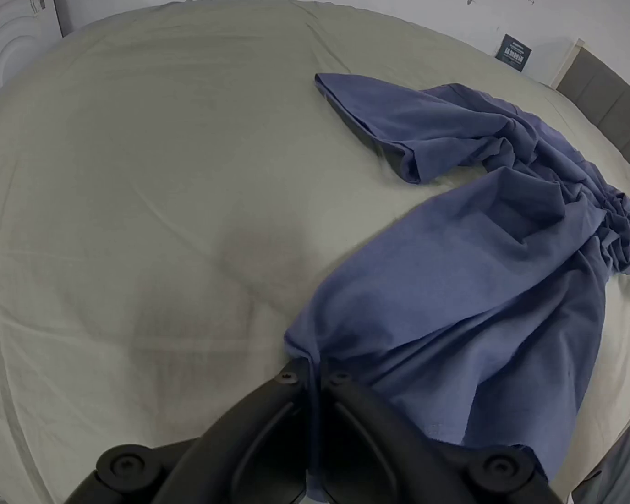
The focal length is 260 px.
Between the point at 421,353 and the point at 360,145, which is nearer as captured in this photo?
the point at 421,353

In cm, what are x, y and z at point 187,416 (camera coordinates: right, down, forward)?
(-5.9, 7.7, 9.7)

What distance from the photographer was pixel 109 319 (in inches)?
4.27

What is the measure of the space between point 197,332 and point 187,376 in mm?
22

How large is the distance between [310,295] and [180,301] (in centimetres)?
6.7

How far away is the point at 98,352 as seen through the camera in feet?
0.328

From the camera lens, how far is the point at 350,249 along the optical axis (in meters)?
0.146

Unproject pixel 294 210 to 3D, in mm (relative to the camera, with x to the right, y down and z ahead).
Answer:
(-12, -25, 152)

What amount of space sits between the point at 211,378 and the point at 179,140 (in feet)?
0.537

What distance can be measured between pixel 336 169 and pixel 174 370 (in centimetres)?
15.6

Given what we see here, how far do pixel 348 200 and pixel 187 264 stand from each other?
0.103 meters

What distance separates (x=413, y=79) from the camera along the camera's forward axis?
0.913 ft

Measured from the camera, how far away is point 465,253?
156mm

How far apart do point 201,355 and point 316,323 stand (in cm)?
5.7

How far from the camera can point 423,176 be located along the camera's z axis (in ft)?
0.588

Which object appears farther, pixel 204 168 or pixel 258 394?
pixel 204 168

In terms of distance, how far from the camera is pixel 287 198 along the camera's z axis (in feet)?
0.510

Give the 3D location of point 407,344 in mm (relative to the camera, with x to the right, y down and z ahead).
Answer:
(47, 47, 122)

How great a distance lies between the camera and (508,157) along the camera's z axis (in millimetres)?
198

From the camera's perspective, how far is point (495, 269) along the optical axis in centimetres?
15.4

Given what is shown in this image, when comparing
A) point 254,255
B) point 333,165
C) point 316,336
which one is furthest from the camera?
point 333,165

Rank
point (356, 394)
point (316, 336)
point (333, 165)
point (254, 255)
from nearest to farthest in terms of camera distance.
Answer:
point (356, 394) < point (316, 336) < point (254, 255) < point (333, 165)

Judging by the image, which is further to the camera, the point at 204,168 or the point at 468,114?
the point at 468,114
